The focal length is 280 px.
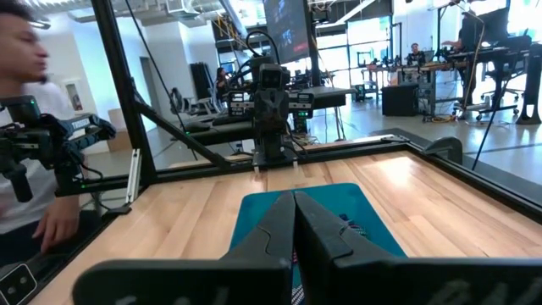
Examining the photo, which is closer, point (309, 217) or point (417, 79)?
point (309, 217)

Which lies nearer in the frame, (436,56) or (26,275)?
(26,275)

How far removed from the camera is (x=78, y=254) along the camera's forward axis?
477 millimetres

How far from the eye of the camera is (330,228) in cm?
7.4

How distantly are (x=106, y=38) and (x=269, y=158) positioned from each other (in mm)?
512

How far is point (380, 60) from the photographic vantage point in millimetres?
4979

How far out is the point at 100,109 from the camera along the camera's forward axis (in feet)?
15.221

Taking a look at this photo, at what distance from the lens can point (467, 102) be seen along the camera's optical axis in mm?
3943

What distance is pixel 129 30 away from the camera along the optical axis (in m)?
4.744

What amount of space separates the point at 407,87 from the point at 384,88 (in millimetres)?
351

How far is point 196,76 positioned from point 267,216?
5.165 meters

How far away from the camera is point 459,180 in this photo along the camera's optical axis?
1.793ft

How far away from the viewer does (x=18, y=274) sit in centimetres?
37.1

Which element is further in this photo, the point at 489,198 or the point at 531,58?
the point at 531,58

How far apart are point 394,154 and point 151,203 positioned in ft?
2.074

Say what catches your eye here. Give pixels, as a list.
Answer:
- person [19,68]

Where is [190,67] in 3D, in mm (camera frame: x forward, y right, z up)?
(5010, -1447, 1597)

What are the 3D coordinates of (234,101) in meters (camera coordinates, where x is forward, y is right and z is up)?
(0.595, -0.076, 0.116)
